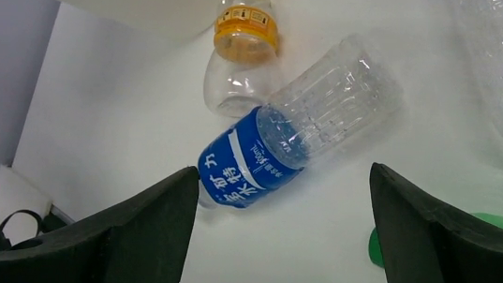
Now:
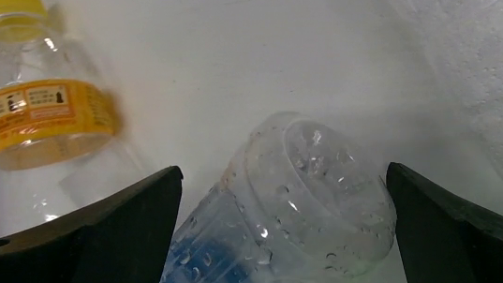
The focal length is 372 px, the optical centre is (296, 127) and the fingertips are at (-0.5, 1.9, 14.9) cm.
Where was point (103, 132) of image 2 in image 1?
[273, 49]
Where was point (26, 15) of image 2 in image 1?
out of view
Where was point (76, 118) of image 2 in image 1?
[267, 33]
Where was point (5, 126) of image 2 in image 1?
[235, 23]
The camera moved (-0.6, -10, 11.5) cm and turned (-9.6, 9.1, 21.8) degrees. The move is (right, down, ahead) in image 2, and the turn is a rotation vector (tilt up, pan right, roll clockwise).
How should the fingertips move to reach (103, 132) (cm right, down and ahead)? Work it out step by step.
In image 1: (273, 49)
Lens distortion: small
Without the rotation = (273, 49) rotated by (9.6, -9.1, -21.8) degrees = (169, 6)
Shift in y = 6 - 132 = -126 px
Pixels from centre = 6 - 127 = -121 px
Depth = (focal length × move down - pixels from centre × move ahead) / shift = (372 × (-10) - (-121) × 11.5) / (-126) = (-3720 - (-1391.5)) / (-126) = -2328.5 / (-126) = 18.5 cm
Right of the camera = (x - centre x) × depth / focal length = (103 - 296) × 18.5 / 372 = -9.6 cm
Down from the camera = (y - centre y) × depth / focal length = (132 - 127) × 18.5 / 372 = 0.2 cm
From the fingertips = (right, down, depth) - fingertips = (-9.6, 0.2, 18.5) - (-0.5, 1.9, 14.9) = (-9.1, -1.7, 3.6) cm
Is that point where the fingertips would close? no
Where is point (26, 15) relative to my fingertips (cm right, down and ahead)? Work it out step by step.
In image 1: out of view, so can't triangulate
Estimated depth ≈ 18.7 cm
Right of the camera ≈ -13.8 cm
Down from the camera ≈ -5.7 cm
From the fingertips = (right, down, depth) - fingertips = (-13.8, -5.7, 18.7) - (-0.5, 1.9, 14.9) = (-13.3, -7.6, 3.8) cm
Is that point where the fingertips would close? no
